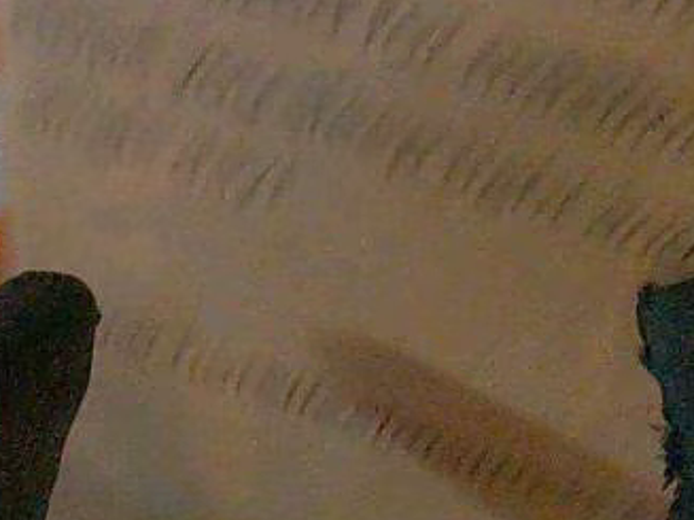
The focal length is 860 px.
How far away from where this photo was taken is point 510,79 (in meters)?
0.088

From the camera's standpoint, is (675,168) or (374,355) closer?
(675,168)

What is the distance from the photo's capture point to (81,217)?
119 mm

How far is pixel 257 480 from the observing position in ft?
0.530

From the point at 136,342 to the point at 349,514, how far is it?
0.054 meters

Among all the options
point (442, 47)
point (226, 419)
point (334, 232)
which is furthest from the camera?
point (226, 419)

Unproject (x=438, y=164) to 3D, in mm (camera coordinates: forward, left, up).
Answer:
(98, -10, 11)

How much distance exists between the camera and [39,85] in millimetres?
103

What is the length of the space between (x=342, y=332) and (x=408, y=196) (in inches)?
1.14

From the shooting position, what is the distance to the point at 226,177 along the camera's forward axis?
107 mm

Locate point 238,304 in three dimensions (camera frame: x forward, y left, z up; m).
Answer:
(0.125, 0.016, -0.006)

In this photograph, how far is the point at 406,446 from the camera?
0.142 m

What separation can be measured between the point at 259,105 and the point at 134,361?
0.204ft

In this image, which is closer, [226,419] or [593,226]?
[593,226]

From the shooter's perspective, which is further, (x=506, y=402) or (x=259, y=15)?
(x=506, y=402)

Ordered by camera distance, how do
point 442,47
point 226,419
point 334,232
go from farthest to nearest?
point 226,419 → point 334,232 → point 442,47

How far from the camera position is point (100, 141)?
107 mm

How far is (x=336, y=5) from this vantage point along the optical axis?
8.6cm

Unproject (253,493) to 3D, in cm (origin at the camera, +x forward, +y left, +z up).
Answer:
(16.5, 1.8, -4.5)

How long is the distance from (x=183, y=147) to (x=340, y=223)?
0.071ft

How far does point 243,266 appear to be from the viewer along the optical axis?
118 millimetres
